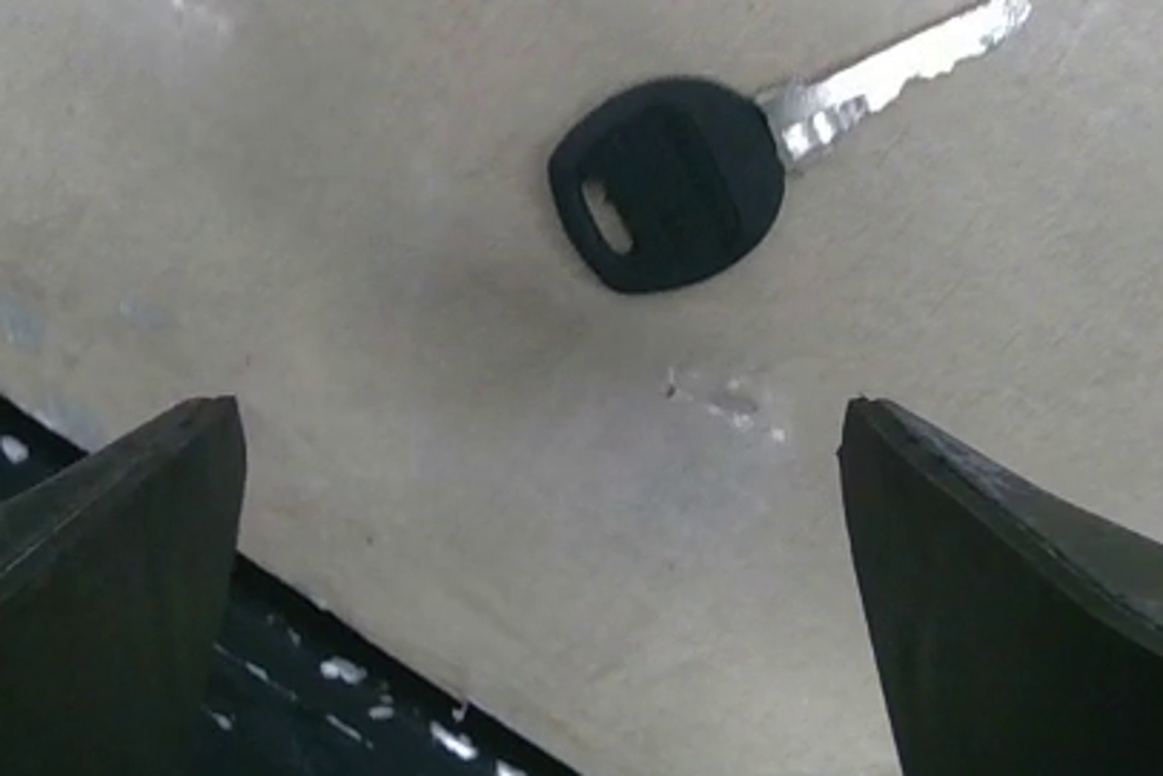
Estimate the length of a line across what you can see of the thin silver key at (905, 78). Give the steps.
Actual size ~ 3.2 cm
Endpoints: (774, 134), (1012, 34)
Apparent size = sqrt((1012 - 774)**2 + (134 - 34)**2) = 258 px
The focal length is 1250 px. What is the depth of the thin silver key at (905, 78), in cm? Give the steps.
Depth = focal length * actual size / apparent size = 1250 * 3.2 / 258 = 15.5 cm
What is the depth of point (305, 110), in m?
0.163
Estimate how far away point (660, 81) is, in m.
0.157
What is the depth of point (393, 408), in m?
0.176
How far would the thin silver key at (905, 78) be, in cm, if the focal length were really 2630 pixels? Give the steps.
Depth = focal length * actual size / apparent size = 2630 * 3.2 / 258 = 32.6 cm
